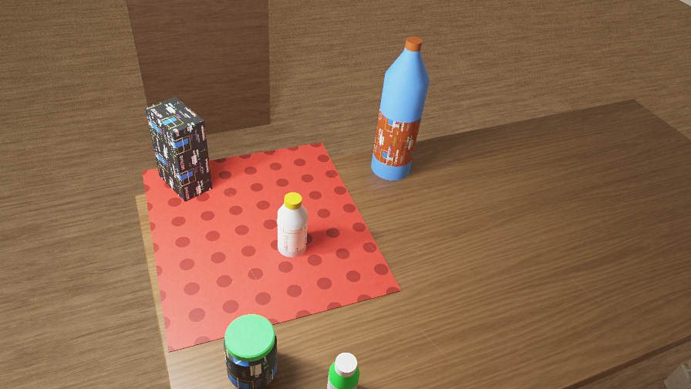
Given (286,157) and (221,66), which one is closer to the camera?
(286,157)

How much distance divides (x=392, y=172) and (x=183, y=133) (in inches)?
17.43

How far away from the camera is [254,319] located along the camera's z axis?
0.757m

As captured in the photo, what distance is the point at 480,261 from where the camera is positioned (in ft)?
3.296

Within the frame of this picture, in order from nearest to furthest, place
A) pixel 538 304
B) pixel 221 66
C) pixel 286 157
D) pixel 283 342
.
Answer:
1. pixel 283 342
2. pixel 538 304
3. pixel 286 157
4. pixel 221 66

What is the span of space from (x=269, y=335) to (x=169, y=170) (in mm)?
454

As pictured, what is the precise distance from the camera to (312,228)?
102.8 cm

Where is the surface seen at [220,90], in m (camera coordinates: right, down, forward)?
(-0.607, -0.505, 2.549)

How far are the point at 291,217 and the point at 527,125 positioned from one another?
0.758 m

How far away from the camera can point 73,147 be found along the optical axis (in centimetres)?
253.0

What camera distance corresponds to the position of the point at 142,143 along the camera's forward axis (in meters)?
2.591

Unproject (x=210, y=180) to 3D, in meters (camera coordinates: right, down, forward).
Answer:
(-0.276, -0.028, 1.067)

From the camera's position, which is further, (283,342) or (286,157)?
(286,157)

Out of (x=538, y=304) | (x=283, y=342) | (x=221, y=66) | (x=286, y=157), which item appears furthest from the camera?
(x=221, y=66)

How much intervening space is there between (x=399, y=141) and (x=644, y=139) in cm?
72.2

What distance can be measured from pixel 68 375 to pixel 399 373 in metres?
1.360

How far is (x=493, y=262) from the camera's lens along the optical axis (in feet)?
3.295

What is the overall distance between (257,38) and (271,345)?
1974 mm

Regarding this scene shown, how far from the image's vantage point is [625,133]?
4.499 ft

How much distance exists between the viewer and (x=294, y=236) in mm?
932

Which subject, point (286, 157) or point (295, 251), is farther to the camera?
point (286, 157)

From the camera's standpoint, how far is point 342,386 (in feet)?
2.382

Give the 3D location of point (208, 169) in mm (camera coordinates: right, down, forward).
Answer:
(-273, -50, 1045)
